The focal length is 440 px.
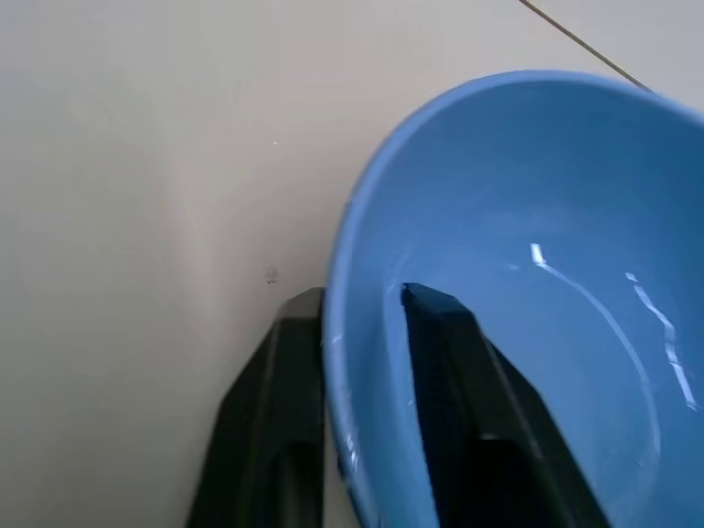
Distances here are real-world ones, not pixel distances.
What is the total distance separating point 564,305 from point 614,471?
49 mm

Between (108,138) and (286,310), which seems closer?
(286,310)

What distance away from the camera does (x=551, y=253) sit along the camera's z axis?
0.441 ft

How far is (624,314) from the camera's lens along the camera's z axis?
13.7cm

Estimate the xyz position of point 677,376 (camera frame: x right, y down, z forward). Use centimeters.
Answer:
(10.1, 3.5, 13.1)

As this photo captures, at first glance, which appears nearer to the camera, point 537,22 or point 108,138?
point 108,138

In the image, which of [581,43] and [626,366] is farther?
[581,43]

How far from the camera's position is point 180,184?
0.446 feet

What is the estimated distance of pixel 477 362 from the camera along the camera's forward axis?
67mm

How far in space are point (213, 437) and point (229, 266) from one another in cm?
7.3

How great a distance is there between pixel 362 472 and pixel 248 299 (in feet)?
0.236

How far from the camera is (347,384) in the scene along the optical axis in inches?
2.62

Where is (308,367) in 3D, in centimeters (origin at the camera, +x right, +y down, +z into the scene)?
(-0.5, 1.5, 6.3)

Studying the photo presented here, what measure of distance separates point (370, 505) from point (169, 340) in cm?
7.5

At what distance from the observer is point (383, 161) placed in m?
0.079

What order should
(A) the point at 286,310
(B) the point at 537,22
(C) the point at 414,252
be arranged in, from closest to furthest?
(A) the point at 286,310 < (C) the point at 414,252 < (B) the point at 537,22

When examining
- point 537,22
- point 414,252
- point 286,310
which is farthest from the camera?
point 537,22

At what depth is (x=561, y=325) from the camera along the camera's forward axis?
135 mm

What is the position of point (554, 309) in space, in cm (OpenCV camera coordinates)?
(6.5, 1.4, 13.5)

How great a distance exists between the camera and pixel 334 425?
65 mm

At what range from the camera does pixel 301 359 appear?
0.210 ft

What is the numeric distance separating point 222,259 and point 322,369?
7.2cm
